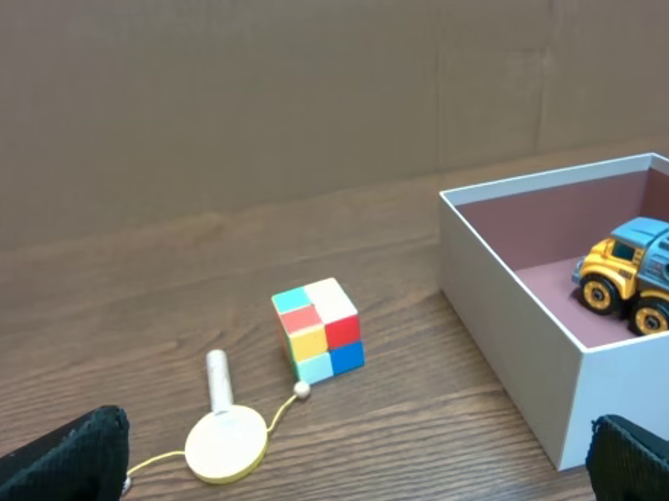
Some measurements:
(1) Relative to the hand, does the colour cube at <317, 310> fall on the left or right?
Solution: Left, I think.
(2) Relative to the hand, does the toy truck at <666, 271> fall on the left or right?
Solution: Right, I think.
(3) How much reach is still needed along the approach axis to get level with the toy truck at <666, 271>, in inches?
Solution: Roughly 8.3 in ahead of the tips.
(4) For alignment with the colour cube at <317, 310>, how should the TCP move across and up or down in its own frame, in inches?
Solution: You'd move 1.2 in left and 3.9 in down.
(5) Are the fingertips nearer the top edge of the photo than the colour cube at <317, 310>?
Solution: No.
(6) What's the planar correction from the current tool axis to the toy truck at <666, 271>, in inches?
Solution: Shift 8.1 in right and 2.8 in down.
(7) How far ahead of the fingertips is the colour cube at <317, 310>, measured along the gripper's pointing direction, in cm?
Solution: That'd be 20.8 cm.
